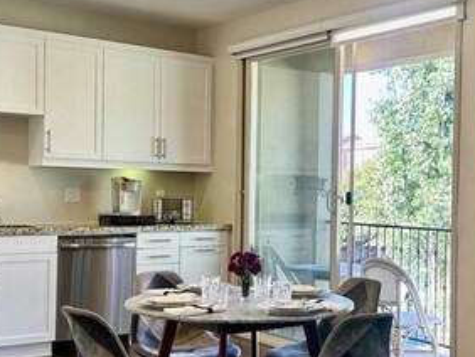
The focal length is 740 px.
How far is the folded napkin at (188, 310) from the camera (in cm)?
293.6
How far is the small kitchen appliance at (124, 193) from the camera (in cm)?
619.5
